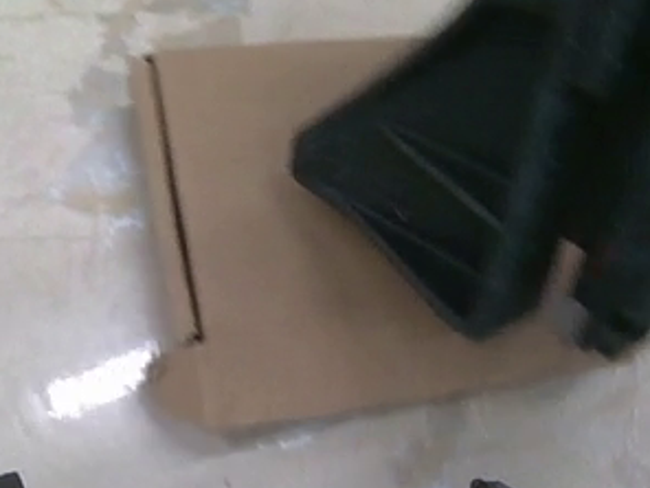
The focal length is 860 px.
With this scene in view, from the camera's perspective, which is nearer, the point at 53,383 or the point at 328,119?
the point at 328,119

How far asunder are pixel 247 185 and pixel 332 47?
0.203 feet

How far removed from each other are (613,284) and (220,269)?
115 millimetres

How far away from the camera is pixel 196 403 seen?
23.4 centimetres

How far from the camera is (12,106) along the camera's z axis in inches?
9.93

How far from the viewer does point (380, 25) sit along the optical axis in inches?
11.56

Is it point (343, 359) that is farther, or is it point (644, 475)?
point (644, 475)

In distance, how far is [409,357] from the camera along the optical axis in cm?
24.7

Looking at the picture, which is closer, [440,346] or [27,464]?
[27,464]

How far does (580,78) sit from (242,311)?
0.399 feet

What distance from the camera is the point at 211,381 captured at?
0.766 ft

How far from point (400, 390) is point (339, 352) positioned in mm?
25

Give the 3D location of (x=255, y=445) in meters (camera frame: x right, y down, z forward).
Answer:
(-0.020, 0.058, 0.241)

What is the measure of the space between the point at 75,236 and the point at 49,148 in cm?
2.8

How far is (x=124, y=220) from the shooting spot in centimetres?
25.1

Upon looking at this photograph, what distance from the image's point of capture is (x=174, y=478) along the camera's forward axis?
232 millimetres

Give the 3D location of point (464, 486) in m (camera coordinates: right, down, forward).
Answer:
(0.042, 0.073, 0.253)

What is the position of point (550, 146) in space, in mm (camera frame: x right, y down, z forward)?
(38, -16, 150)

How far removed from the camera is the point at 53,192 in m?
0.25

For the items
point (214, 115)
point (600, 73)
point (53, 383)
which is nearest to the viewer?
point (600, 73)

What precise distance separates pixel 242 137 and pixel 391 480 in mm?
108

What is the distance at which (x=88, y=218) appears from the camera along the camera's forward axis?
0.814 feet

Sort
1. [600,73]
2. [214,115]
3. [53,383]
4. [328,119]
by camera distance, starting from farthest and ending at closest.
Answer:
[214,115], [53,383], [328,119], [600,73]
